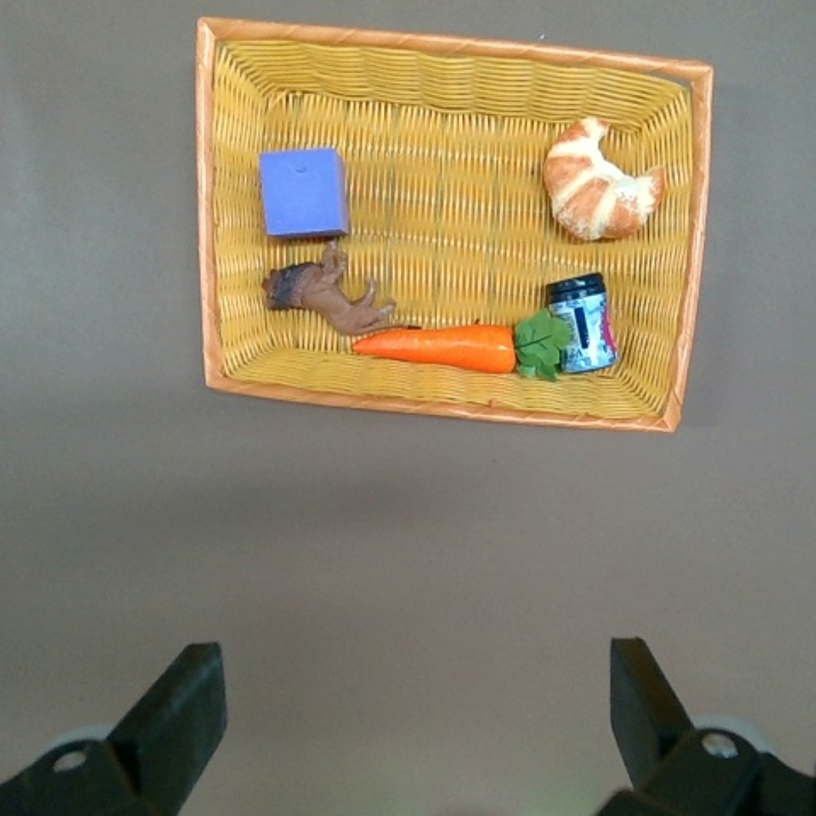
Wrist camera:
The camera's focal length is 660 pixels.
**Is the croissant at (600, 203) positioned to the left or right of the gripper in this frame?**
Right

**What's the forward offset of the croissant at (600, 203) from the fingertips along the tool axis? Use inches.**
15.0 inches

